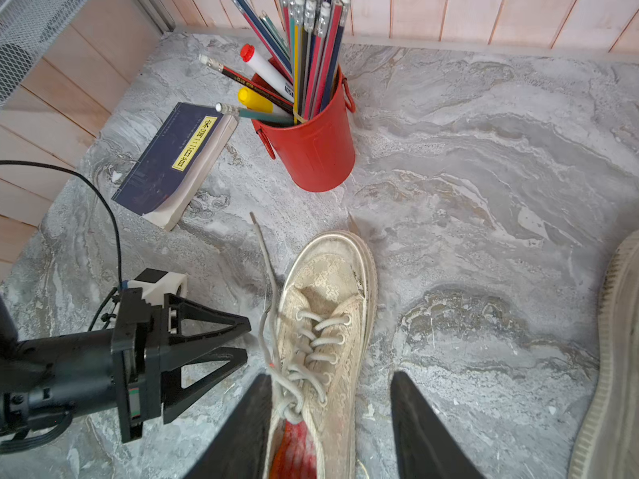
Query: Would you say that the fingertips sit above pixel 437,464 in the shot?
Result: Yes.
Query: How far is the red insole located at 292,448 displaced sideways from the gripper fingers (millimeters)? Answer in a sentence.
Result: The arm's lateral step to align the jaws with the red insole located at 292,448 is 33 mm left.
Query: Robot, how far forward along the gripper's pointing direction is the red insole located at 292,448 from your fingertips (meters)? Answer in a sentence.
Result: Ignoring sideways offset, the red insole located at 292,448 is ahead of the fingertips along the approach axis by 0.057 m.
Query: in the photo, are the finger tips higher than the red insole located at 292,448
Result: Yes.
